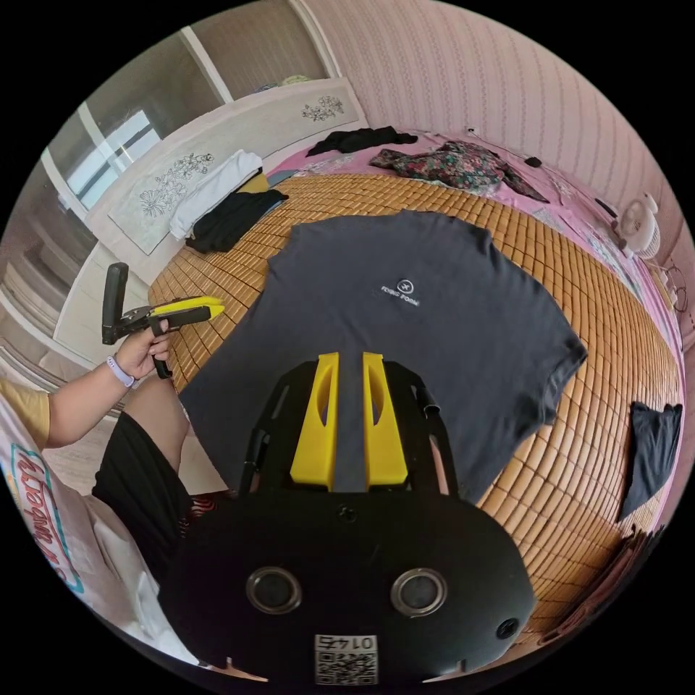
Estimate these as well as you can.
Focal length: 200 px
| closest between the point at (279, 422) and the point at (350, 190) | the point at (279, 422) |
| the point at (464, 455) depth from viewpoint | 0.19 m |
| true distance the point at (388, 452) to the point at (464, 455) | 0.19 m |
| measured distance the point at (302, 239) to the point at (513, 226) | 0.49 m |
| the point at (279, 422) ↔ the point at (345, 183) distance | 0.73 m |
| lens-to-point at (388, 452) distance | 0.06 m |
